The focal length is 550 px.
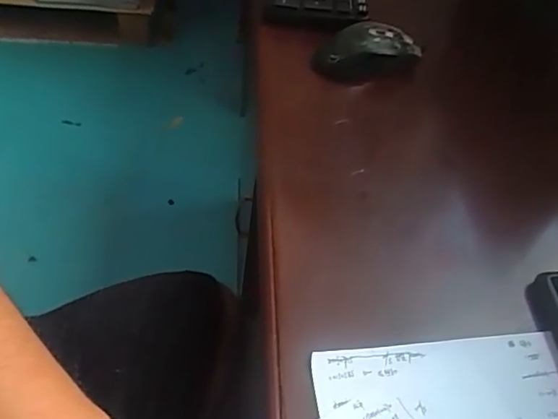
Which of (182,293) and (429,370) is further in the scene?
(182,293)

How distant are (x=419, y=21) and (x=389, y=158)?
43.8 cm

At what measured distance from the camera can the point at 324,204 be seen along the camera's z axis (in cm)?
46.0

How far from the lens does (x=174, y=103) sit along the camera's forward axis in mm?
1515

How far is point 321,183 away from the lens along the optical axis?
0.473m

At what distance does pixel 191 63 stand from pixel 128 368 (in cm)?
113.2

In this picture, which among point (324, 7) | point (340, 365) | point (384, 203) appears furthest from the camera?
point (324, 7)

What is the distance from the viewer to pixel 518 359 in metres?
0.393

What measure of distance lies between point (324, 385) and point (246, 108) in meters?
1.132

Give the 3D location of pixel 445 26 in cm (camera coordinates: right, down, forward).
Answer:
(26.1, -28.7, 85.4)

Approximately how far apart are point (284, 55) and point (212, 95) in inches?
35.45

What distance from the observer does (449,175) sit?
0.486 metres

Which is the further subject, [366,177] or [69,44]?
[69,44]

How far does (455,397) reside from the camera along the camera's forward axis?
14.51 inches

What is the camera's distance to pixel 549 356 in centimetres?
39.7

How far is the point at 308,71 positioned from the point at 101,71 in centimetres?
112.5

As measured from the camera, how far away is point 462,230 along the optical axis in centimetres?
45.7

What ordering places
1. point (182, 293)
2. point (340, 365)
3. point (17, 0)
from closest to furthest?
point (340, 365) → point (182, 293) → point (17, 0)

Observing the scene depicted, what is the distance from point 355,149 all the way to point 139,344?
0.261 meters

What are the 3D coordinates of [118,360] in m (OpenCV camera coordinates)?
(-0.137, 0.130, 0.467)

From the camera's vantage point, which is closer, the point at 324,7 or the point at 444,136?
the point at 444,136

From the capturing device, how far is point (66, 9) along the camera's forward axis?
1.449 meters

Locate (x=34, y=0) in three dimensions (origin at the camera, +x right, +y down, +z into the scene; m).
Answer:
(-0.642, -0.549, 1.430)
